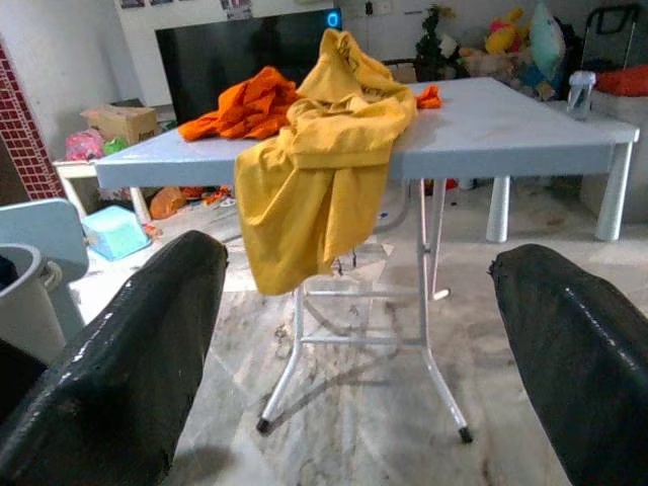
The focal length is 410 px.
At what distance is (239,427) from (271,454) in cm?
11.5

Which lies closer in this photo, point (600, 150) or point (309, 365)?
point (600, 150)

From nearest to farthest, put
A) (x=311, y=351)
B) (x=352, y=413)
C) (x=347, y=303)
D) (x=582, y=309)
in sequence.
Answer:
1. (x=582, y=309)
2. (x=352, y=413)
3. (x=311, y=351)
4. (x=347, y=303)

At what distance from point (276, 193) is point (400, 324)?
0.834 metres

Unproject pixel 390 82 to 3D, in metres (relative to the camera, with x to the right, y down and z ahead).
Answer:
(0.116, -0.271, 0.687)

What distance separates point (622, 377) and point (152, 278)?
77mm

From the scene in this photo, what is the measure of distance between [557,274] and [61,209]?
933 millimetres

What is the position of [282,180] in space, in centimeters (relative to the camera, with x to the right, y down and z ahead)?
(-5.3, -8.5, 56.2)

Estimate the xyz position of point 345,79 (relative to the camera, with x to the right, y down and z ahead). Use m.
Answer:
(0.040, -0.271, 0.674)

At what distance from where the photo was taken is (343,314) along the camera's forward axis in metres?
1.340

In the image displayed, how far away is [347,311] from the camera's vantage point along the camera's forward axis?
4.442ft

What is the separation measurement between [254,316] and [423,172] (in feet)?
3.151

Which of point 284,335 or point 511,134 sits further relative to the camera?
point 284,335

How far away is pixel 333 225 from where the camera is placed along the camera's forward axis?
1.745ft

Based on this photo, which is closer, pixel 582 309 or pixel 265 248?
pixel 582 309

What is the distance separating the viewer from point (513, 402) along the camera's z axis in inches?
38.85

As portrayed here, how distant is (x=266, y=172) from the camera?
55.8cm

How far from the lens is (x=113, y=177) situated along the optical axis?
0.627 m

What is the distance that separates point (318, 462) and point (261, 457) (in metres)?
0.129

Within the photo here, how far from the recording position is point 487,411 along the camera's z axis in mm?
971

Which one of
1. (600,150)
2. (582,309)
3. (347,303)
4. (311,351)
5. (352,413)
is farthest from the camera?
(347,303)

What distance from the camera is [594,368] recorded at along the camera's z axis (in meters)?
0.066

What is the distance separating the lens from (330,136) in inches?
20.35
